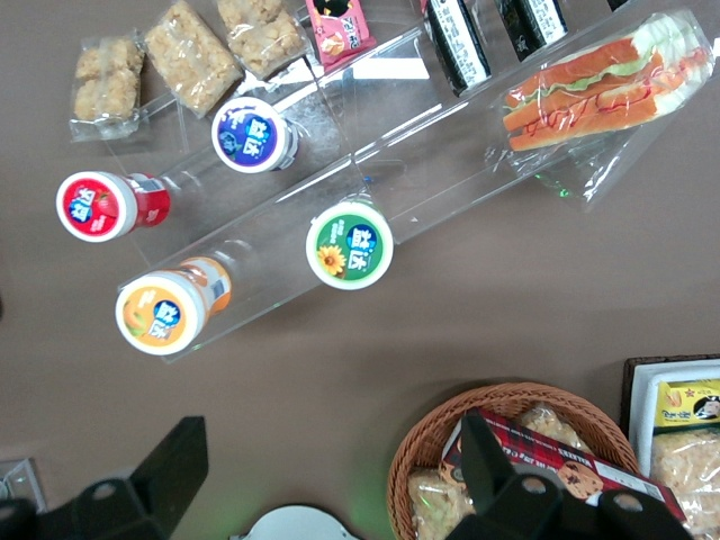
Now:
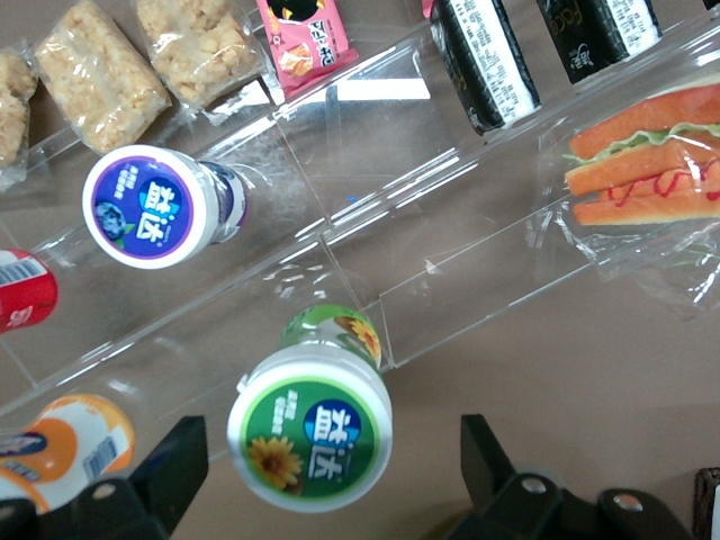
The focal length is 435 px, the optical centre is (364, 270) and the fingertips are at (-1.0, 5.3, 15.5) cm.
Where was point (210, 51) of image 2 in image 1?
[273, 37]
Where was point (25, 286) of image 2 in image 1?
[156, 195]
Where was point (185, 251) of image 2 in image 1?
[269, 163]
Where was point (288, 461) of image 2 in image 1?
[338, 259]
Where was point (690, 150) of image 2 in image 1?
[562, 98]
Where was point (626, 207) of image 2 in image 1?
[535, 136]
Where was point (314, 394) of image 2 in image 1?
[352, 221]
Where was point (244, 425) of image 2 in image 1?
[316, 239]
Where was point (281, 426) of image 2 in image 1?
[335, 239]
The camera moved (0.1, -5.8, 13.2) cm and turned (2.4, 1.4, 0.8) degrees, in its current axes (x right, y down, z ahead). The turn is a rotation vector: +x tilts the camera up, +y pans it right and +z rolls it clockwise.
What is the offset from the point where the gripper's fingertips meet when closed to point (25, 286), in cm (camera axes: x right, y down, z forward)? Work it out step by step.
Match in image 1: (156, 195)
Lens distortion: small
Corrected for the turn = (156, 195) rotated by (-2.4, -1.4, -0.8) degrees = (143, 216)
Shift in x = 143 − 25 = 118 px
Pixels from centre = 143 − 364 = -221 px
Depth = (focal length × move right − pixels from centre × move ahead) ÷ shift = (435 × 0.1 − (-221) × 13.2) ÷ 118 = (43.5 − (-2917.2)) ÷ 118 = 2960.7 ÷ 118 = 25.1 cm
Right of the camera ≈ -19.9 cm
Down from the camera ≈ 0.9 cm
Offset = (right, down, depth) − fingertips = (-19.9, 0.9, 25.1) − (-1.0, 5.3, 15.5) = (-18.9, -4.4, 9.6) cm
Between the fingers? no
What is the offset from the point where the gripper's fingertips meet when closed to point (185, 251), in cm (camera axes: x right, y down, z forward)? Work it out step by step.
Match in image 1: (269, 163)
Lens distortion: small
Corrected for the turn = (269, 163) rotated by (-2.4, -1.4, -0.8) degrees = (257, 183)
Shift in x = 257 − 185 = 72 px
Pixels from centre = 257 − 364 = -107 px
Depth = (focal length × move right − pixels from centre × move ahead) ÷ shift = (435 × 0.1 − (-107) × 13.2) ÷ 72 = (43.5 − (-1412.4)) ÷ 72 = 1455.9 ÷ 72 = 20.2 cm
Right of the camera = (x − centre x) × depth ÷ focal length = (185 − 364) × 20.2 ÷ 435 = -8.3 cm
Down from the camera = (y − centre y) × depth ÷ focal length = (251 − 270) × 20.2 ÷ 435 = -0.9 cm
Offset = (right, down, depth) − fingertips = (-8.3, -0.9, 20.2) − (-1.0, 5.3, 15.5) = (-7.3, -6.2, 4.7) cm
Between the fingers? no
